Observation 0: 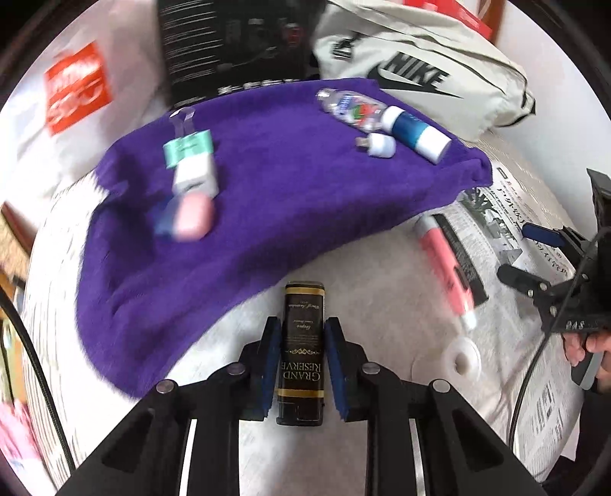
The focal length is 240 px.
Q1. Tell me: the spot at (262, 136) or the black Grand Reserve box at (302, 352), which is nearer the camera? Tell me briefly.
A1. The black Grand Reserve box at (302, 352) sits closer.

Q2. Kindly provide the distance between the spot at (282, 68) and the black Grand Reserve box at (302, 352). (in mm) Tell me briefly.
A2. I get 365 millimeters.

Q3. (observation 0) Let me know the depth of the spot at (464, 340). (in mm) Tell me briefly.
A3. Close to 125 millimeters.

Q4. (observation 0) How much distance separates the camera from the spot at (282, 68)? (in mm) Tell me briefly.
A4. The depth is 255 millimeters.

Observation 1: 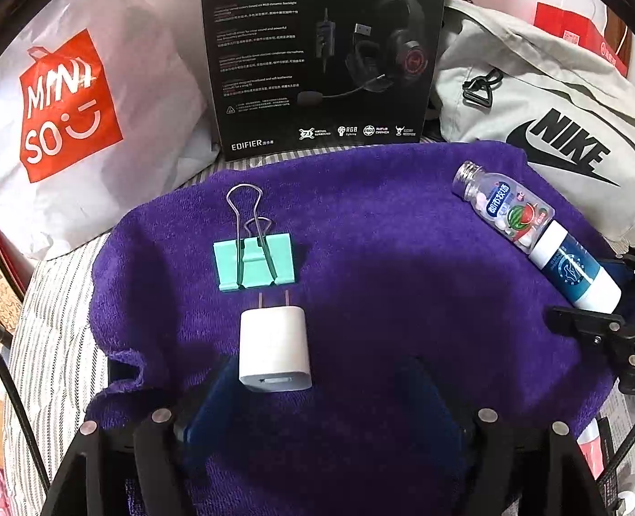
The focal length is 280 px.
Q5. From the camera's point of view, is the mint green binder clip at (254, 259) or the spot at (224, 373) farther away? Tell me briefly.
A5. It's the mint green binder clip at (254, 259).

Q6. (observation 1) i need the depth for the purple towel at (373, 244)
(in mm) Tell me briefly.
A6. It's 167 millimeters away.

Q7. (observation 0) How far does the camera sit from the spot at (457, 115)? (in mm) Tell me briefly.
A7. Around 242 millimeters.

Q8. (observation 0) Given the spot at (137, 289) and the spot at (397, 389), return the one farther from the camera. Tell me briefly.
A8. Farther: the spot at (137, 289)

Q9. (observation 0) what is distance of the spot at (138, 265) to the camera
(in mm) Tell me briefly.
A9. Close to 117 millimeters.

